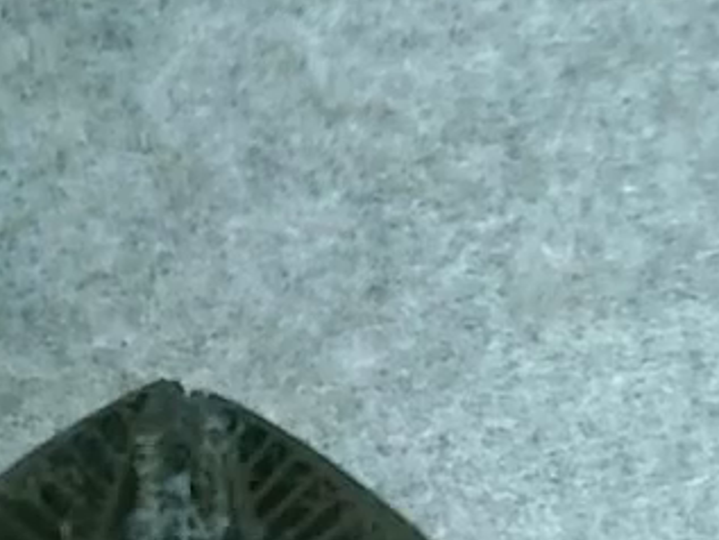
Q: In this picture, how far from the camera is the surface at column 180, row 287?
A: 154 mm
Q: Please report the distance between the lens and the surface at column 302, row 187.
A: 150 mm
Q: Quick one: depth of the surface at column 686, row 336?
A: 161 mm
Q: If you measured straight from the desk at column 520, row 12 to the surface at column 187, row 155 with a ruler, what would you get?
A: 52 mm
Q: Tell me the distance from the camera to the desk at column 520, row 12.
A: 144 mm
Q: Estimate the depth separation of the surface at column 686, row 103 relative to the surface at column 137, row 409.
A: 27 mm
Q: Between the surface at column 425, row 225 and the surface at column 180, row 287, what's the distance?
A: 38 mm
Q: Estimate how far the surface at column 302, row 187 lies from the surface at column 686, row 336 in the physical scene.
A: 62 mm
